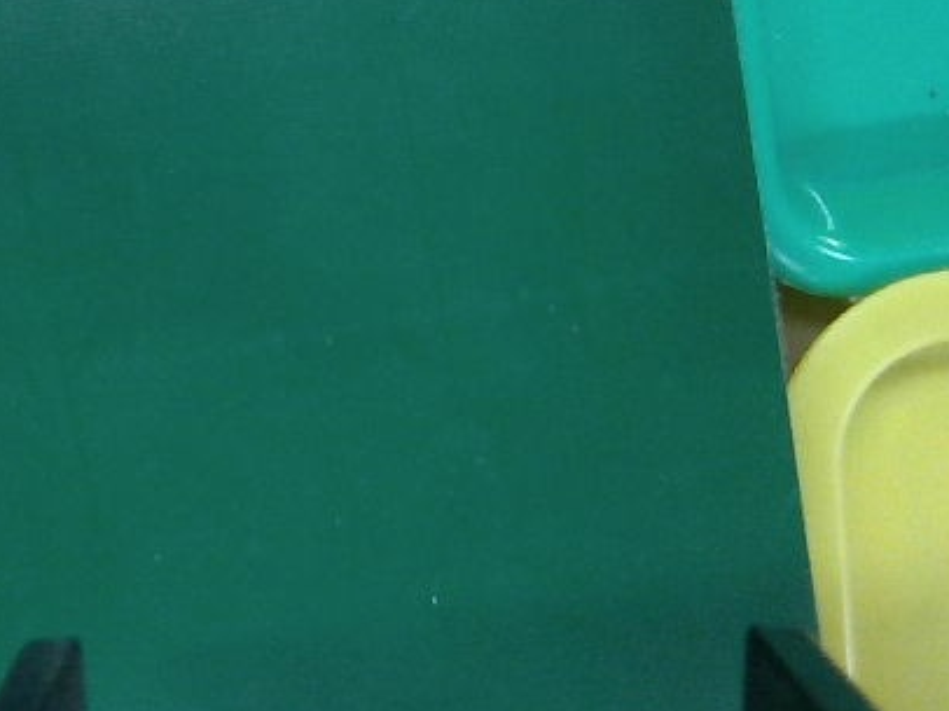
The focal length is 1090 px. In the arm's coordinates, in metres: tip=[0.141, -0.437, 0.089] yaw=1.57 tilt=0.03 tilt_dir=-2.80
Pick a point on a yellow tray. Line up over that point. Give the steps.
Yellow tray: at (933, 396)
Spot straight below the gripper: (399, 596)
Offset right in the image ≈ 0.125 m
Offset up in the image ≈ 0.019 m
Image right, in the arm's axes = (cos(yaw), sin(yaw)) = (cos(1.57), sin(1.57)) = (0.001, 1.000)
Image up, in the arm's axes = (-sin(yaw), cos(yaw)) = (-1.000, 0.001)
Move = offset right * image right + offset up * image up = 0.125 * (0.001, 1.000) + 0.019 * (-1.000, 0.001) = (-0.019, 0.125) m
Target = tip + move = (0.141, -0.437) + (-0.019, 0.125) = (0.122, -0.312) m
Length of the move = sqrt((-0.019)^2 + 0.125^2) = 0.126 m
Lined up to begin with (within 0.02 m)? 0.126 >= 0.02, so no
